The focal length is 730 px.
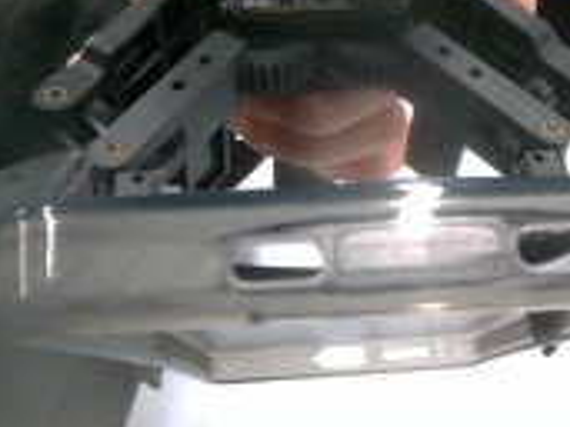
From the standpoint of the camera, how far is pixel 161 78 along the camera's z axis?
0.17 metres

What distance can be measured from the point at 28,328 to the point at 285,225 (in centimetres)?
2.5

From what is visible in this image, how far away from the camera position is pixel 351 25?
18.2 centimetres

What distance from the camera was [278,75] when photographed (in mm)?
183

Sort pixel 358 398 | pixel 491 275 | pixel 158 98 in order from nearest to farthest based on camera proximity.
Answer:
1. pixel 491 275
2. pixel 158 98
3. pixel 358 398

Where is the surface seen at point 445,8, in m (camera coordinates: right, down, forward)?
(0.044, -0.056, 0.191)

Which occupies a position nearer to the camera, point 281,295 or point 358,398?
point 281,295

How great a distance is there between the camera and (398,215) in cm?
6.6

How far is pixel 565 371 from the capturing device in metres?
0.28

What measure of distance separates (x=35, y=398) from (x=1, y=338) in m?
0.01

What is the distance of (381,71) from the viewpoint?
0.18 meters

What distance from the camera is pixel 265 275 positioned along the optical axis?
0.07 meters

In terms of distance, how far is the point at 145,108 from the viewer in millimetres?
170

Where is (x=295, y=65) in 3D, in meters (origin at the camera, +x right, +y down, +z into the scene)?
(0.003, -0.038, 0.183)

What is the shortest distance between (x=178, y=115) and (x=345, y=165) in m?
0.08

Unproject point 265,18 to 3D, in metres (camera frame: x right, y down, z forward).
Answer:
(-0.005, -0.049, 0.180)

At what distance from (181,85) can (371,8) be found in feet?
0.17

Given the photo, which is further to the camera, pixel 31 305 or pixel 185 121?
pixel 185 121

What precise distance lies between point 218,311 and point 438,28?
150mm

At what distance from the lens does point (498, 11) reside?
7.09 inches

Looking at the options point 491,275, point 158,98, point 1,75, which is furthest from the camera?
point 1,75
